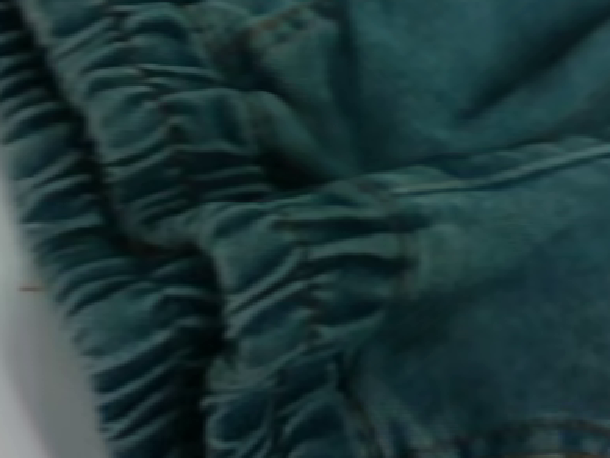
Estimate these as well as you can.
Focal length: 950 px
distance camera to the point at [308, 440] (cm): 20.9
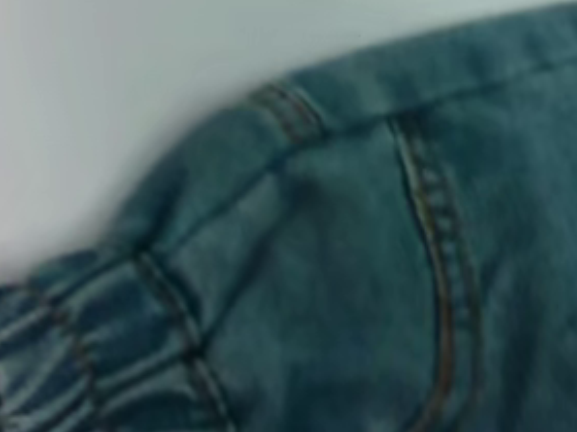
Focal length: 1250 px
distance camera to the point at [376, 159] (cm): 30.2
